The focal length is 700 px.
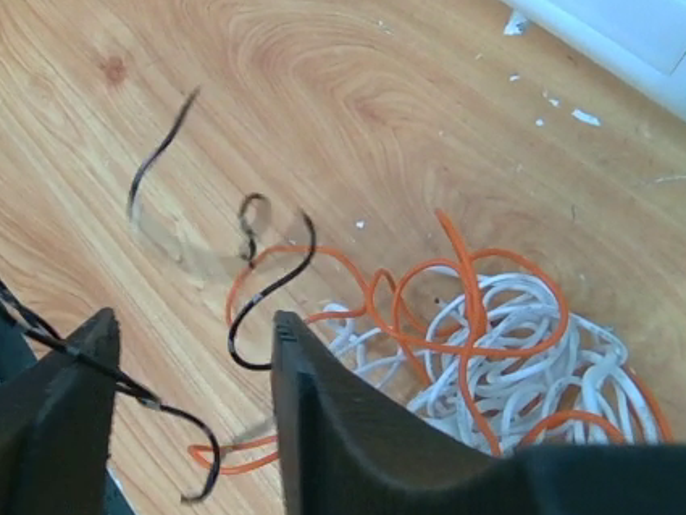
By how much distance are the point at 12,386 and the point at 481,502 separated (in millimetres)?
77

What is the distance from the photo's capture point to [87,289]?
0.288 meters

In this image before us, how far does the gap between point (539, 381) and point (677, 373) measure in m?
0.058

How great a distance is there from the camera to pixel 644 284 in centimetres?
21.7

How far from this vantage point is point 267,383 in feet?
0.824

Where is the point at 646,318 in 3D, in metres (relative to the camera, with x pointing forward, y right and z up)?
(0.215, 0.085, -0.017)

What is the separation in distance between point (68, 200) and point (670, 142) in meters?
0.234

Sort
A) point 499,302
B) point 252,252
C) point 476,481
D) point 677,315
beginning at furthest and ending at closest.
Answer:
1. point 252,252
2. point 677,315
3. point 499,302
4. point 476,481

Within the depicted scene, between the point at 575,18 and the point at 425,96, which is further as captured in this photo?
the point at 425,96

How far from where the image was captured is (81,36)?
31.8cm

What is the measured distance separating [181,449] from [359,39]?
169 mm

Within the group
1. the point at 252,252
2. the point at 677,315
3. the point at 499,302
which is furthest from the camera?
the point at 252,252

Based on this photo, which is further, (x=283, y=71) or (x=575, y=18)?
(x=283, y=71)

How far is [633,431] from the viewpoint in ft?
0.617

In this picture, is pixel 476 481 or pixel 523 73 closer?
pixel 476 481

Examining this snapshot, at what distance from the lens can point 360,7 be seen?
266mm

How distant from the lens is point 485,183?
0.238 metres

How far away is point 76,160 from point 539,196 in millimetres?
199

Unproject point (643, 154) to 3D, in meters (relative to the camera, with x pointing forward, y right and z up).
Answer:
(0.223, 0.088, 0.031)

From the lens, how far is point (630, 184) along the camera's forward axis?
223mm

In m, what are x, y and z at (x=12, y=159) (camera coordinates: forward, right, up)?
(0.320, -0.163, 0.049)

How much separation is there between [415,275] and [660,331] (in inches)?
2.82

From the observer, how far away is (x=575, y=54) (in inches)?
9.27
